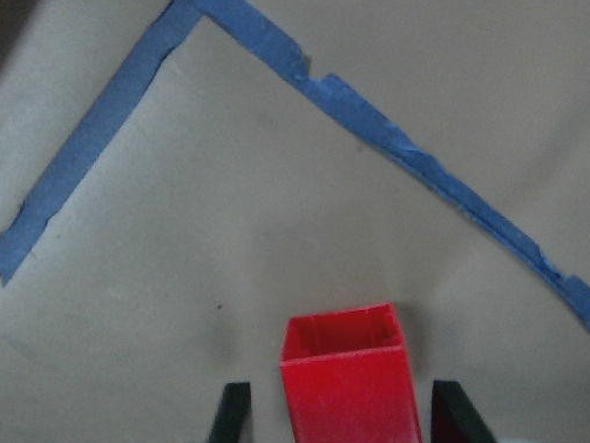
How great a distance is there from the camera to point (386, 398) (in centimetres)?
13.3

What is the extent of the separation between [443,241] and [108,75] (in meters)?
0.106

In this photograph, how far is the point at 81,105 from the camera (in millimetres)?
155

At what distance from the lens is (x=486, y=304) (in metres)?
0.156

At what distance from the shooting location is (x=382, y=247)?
15.6cm

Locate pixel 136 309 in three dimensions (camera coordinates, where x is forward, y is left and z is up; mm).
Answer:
(165, 48, -27)

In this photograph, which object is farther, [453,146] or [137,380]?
[137,380]

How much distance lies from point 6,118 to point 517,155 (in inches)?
5.73

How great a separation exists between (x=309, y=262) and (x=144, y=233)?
0.161ft

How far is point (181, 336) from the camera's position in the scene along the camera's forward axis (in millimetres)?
166

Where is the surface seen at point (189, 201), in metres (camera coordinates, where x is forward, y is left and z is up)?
(0.158, 0.031, 0.006)

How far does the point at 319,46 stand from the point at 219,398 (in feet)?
0.357

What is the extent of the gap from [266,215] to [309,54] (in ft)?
0.152

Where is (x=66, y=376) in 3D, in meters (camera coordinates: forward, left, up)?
(0.171, 0.071, -0.048)

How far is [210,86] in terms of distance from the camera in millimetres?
151

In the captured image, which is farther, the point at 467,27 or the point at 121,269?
the point at 121,269

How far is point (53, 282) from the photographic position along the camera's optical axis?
16.6 centimetres

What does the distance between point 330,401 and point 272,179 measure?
62 millimetres

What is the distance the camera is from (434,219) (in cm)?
15.3

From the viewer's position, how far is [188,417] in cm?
17.1

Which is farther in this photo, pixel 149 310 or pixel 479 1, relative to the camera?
pixel 149 310
